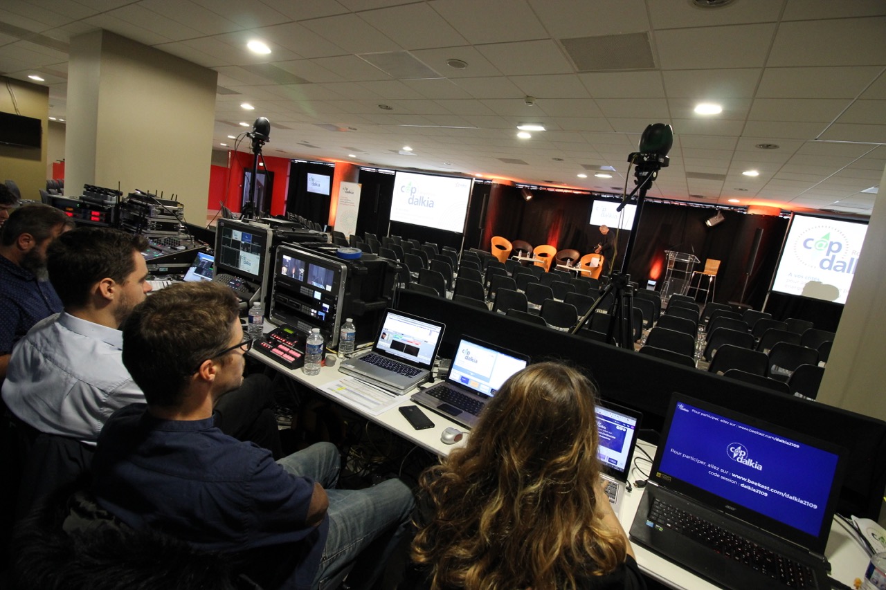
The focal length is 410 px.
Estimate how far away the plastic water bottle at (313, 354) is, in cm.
224.8
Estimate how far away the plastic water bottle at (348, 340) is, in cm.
247.7
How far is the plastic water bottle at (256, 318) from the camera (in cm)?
267.4
